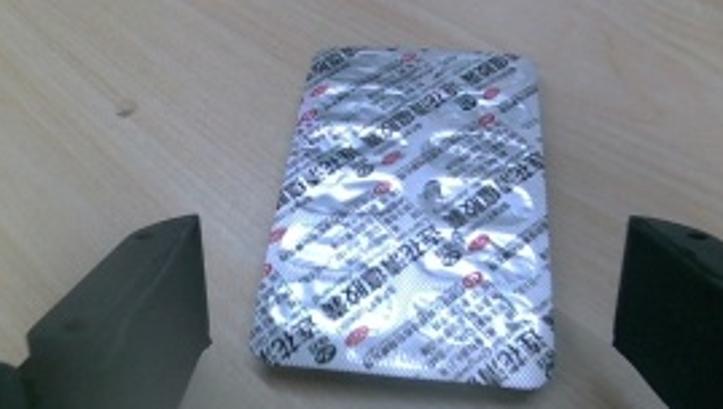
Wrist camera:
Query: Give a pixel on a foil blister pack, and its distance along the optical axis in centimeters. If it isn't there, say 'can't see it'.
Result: (412,213), 12.4 cm
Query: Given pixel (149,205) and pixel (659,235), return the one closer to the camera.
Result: pixel (659,235)
